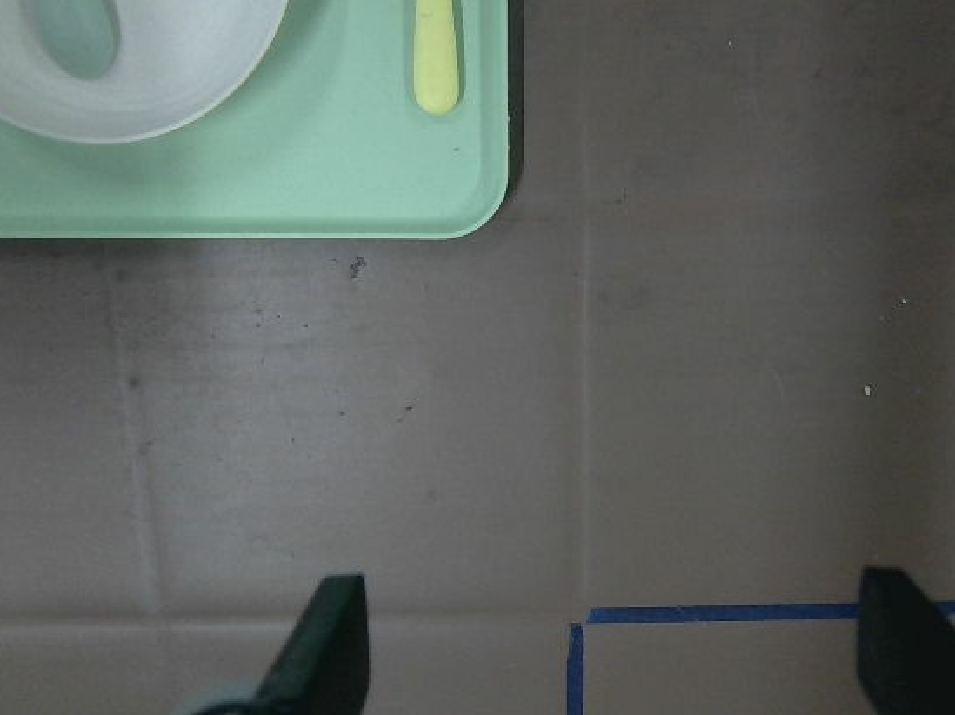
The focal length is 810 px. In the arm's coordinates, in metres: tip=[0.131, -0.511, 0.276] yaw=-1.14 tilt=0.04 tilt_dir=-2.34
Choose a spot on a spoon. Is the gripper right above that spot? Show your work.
Spoon: at (75, 20)
Spot straight below the gripper: (567, 336)
Error right in the image ~ -0.239 m
Error up in the image ~ 0.166 m
Image right, in the arm's axes = (cos(yaw), sin(yaw)) = (cos(-1.14), sin(-1.14)) = (0.418, -0.909)
Image up, in the arm's axes = (-sin(yaw), cos(yaw)) = (0.909, 0.418)
Move = error right * image right + error up * image up = -0.239 * (0.418, -0.909) + 0.166 * (0.909, 0.418) = (0.051, 0.287) m
Goal = tip + move = (0.131, -0.511) + (0.051, 0.287) = (0.182, -0.224) m
Distance to move = sqrt(0.051**2 + 0.287**2) = 0.291 m
Lined up (within 0.02 m)? 0.291 >= 0.02, so no
